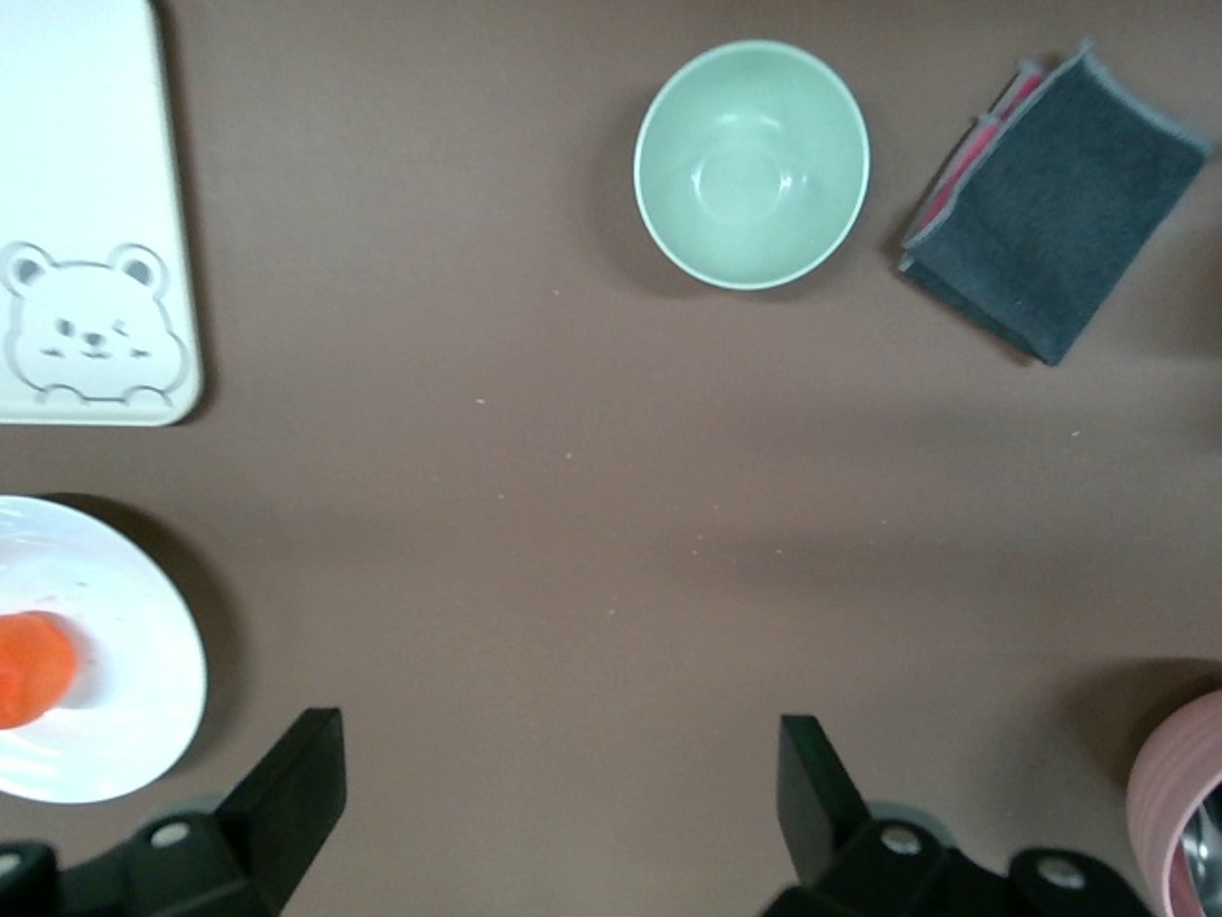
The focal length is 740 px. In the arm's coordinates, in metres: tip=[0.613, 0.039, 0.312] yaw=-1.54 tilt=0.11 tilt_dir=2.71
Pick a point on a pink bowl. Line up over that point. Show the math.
Pink bowl: pixel (1177, 768)
Going straight down, the gripper lands at: (617, 450)
Error right in the image ~ 0.331 m
Error up in the image ~ -0.178 m
Image right, in the arm's axes = (cos(yaw), sin(yaw)) = (cos(-1.54), sin(-1.54)) = (0.031, -1.000)
Image up, in the arm's axes = (-sin(yaw), cos(yaw)) = (1.000, 0.031)
Move = error right * image right + error up * image up = 0.331 * (0.031, -1.000) + (-0.178) * (1.000, 0.031) = (-0.168, -0.337) m
Target = tip + move = (0.613, 0.039) + (-0.168, -0.337) = (0.445, -0.298) m
Length of the move = sqrt((-0.168)**2 + (-0.337)**2) = 0.377 m
Lined up already (within 0.02 m)? 0.377 >= 0.02, so no
